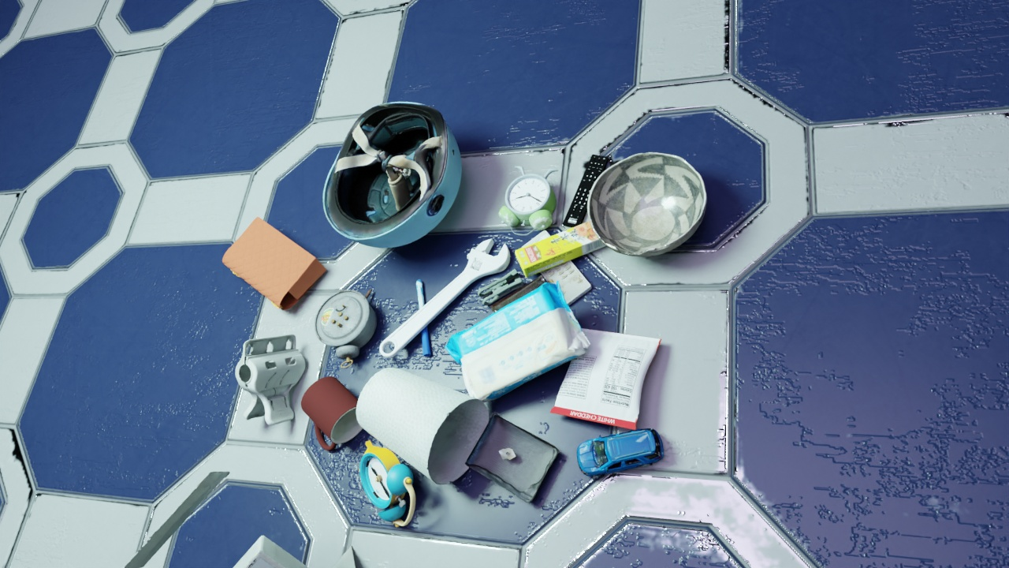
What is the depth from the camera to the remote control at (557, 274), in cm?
116.7
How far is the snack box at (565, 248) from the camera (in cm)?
115.4
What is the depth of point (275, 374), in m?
1.159
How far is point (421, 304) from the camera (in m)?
1.203
